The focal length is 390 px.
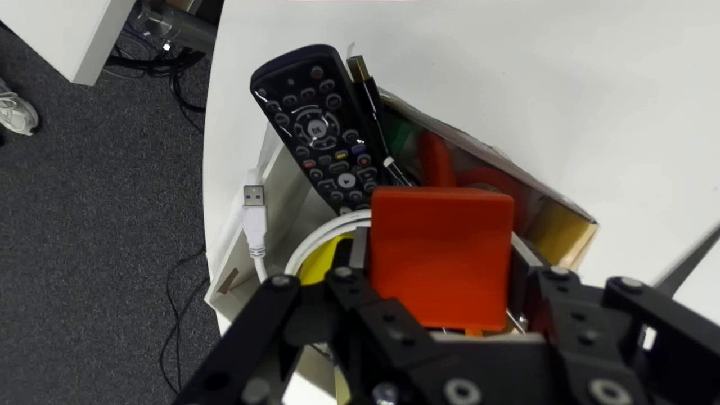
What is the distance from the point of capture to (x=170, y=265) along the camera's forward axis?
1.319 m

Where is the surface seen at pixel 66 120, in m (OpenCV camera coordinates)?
(-1.008, -0.287, 1.348)

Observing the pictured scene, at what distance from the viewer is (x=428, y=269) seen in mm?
149

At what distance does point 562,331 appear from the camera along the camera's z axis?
89 millimetres

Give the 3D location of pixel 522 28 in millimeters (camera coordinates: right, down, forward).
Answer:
(123, -127, 281)

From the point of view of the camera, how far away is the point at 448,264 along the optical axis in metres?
0.148

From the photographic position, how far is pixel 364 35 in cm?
31.1

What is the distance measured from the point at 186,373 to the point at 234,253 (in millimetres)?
1349

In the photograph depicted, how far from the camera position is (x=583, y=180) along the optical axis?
0.935 ft

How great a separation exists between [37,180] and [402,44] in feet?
5.401

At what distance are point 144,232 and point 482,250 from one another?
4.641 ft

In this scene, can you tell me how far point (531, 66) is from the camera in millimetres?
283

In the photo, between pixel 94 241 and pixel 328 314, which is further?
pixel 94 241

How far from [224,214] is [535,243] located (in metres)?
0.270

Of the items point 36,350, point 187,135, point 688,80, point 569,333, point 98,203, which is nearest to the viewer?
point 569,333

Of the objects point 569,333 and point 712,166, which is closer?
point 569,333

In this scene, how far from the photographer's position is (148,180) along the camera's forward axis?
1.290 metres

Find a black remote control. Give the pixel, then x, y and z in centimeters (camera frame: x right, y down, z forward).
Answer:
[320,123], at (-1.8, -4.2, 20.6)
